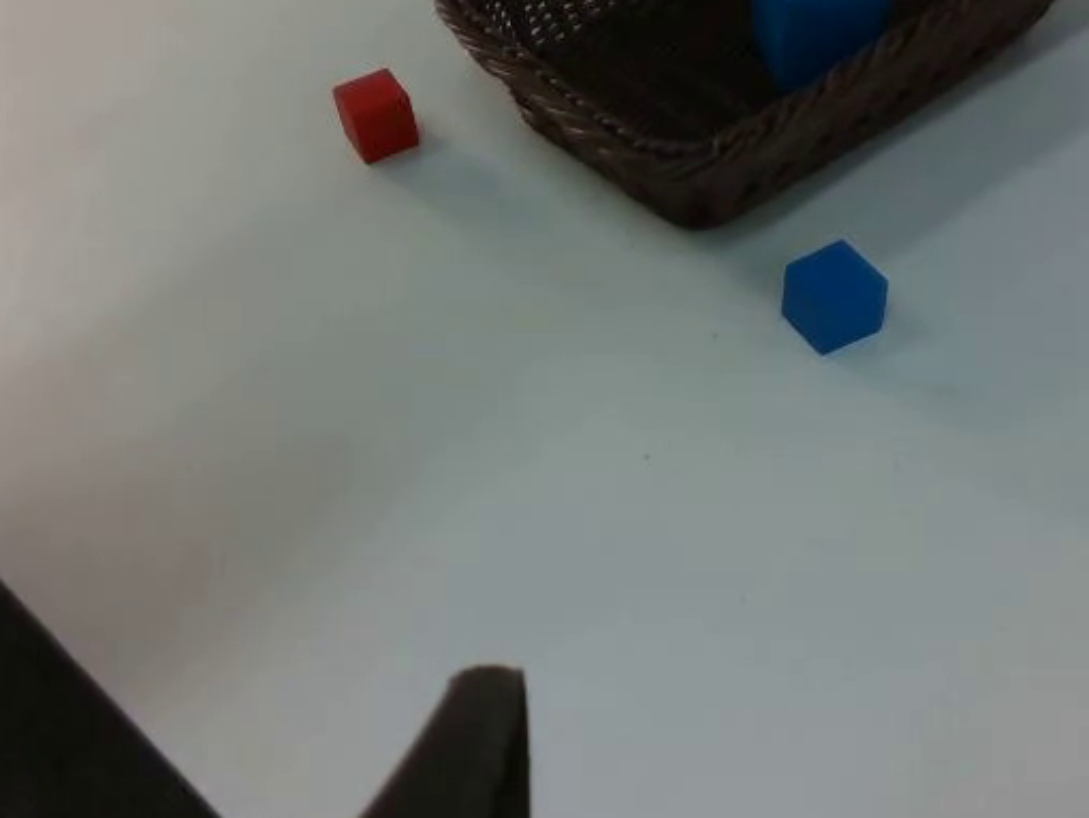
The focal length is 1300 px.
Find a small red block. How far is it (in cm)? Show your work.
Location: (372, 101)
Opposite edges: (363, 78), (392, 154)
Size in pixels = sqrt((392 - 363)^2 + (154 - 78)^2) = 81 px
Real size ≈ 3.7 cm
Distance from the camera = focal length * real size / size in pixels = 1300 * 3.7 / 81 = 59.4 cm
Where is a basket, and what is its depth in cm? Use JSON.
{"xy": [605, 9], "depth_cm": 65.7}
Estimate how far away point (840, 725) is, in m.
0.417
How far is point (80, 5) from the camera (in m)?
0.740
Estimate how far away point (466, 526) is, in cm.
48.1
